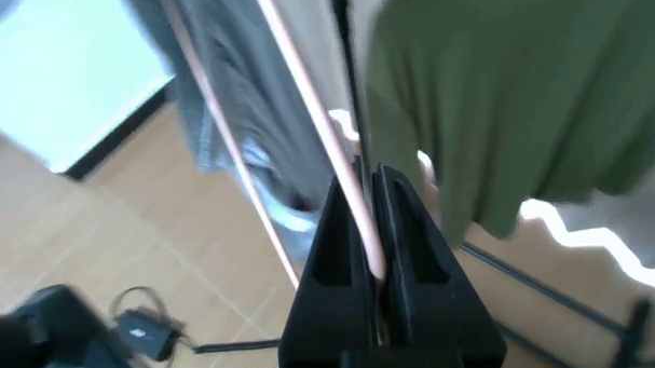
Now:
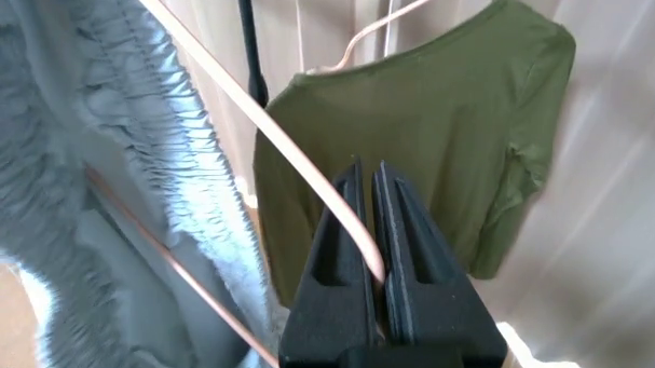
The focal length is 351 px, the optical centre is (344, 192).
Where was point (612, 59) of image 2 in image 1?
out of view
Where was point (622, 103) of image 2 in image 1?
out of view
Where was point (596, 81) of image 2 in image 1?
out of view
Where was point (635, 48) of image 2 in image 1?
out of view
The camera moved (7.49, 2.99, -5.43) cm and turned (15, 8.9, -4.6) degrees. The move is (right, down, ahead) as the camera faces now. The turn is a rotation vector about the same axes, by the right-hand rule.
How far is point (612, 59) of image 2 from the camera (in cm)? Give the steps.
In image 1: out of view, so can't triangulate
Depth ≈ 49.8 cm
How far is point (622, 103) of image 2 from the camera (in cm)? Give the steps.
In image 1: out of view, so can't triangulate
Depth ≈ 52.9 cm
